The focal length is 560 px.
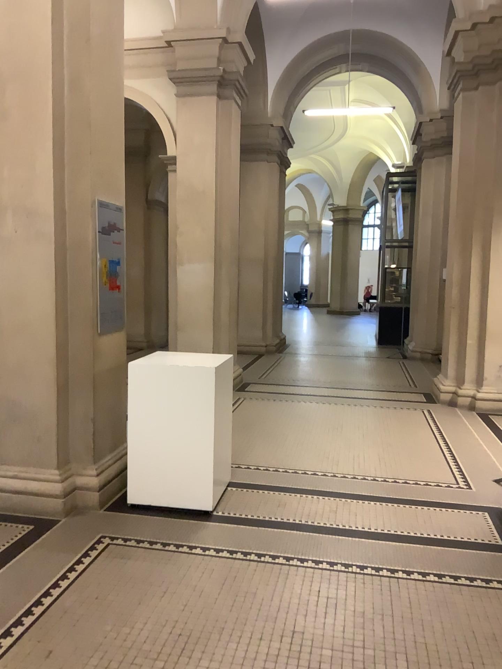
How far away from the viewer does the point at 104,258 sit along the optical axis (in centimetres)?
389

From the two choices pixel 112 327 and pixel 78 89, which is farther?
pixel 112 327

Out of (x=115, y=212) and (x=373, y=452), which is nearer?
(x=115, y=212)

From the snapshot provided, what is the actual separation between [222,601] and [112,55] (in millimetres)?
3382

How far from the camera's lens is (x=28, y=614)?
2.56 metres

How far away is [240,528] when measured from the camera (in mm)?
3508

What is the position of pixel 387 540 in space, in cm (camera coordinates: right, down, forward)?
(82, 129, 337)

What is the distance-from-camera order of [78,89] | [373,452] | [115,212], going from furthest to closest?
[373,452]
[115,212]
[78,89]

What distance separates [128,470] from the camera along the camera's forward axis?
3.81 metres

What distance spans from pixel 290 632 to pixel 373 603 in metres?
0.48

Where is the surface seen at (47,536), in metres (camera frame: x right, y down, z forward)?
(-1.20, 1.24, 3.31)

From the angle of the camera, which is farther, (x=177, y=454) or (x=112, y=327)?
(x=112, y=327)

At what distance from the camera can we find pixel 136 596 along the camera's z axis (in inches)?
107

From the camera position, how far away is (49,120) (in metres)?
3.54

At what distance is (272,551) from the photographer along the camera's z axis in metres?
3.20

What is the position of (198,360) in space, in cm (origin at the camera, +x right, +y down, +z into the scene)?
(-35, 23, 378)

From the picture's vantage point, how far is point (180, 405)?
3699 mm

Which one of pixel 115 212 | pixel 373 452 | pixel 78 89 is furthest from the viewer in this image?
pixel 373 452

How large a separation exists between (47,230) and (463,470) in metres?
3.65

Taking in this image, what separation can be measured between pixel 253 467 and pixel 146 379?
4.51 feet

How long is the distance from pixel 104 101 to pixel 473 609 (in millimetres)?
3668

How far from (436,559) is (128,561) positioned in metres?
1.72

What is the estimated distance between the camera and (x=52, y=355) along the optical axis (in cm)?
370
